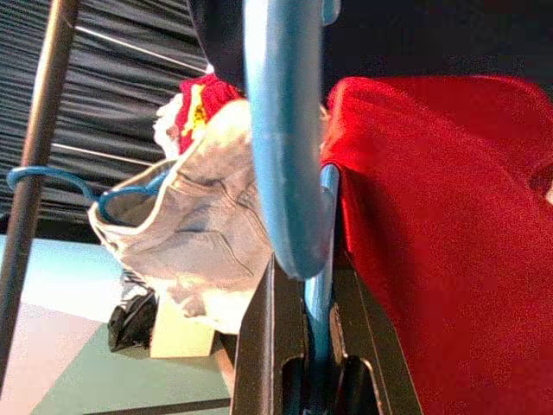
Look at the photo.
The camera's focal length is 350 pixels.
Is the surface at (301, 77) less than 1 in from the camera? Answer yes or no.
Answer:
no
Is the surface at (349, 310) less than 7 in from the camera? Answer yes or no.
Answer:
yes
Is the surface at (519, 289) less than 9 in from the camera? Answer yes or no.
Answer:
yes
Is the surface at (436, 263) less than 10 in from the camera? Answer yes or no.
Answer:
yes
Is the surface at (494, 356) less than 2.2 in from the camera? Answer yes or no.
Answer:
no
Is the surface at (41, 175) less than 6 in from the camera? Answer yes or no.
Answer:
no
